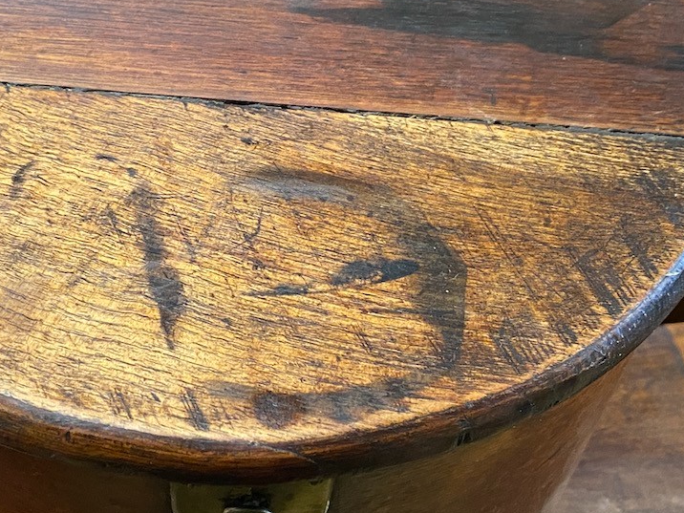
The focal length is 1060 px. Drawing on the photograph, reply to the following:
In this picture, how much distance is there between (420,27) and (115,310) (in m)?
0.37

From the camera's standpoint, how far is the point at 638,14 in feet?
2.96

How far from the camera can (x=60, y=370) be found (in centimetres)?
60

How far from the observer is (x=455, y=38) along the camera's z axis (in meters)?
0.85

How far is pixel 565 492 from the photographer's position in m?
1.38

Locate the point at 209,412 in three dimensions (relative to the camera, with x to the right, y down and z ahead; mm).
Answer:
(-76, 88, 599)

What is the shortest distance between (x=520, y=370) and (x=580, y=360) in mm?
40

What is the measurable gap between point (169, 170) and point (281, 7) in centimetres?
21

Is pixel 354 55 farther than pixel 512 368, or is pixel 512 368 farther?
pixel 354 55

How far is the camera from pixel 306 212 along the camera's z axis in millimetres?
710

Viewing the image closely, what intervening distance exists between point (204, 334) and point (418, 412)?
5.2 inches

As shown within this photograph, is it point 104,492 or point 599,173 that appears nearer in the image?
point 104,492

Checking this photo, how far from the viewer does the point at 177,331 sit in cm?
64

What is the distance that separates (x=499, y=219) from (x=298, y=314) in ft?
0.54

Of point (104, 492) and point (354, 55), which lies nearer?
point (104, 492)

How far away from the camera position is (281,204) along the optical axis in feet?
2.34

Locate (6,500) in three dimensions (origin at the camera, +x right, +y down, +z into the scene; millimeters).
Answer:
(-220, 160, 681)

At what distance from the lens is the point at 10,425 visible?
586 millimetres

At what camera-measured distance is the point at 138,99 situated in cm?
77

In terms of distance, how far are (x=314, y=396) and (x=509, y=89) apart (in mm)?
324

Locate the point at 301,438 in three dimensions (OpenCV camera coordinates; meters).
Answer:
(-0.02, 0.10, 0.59)
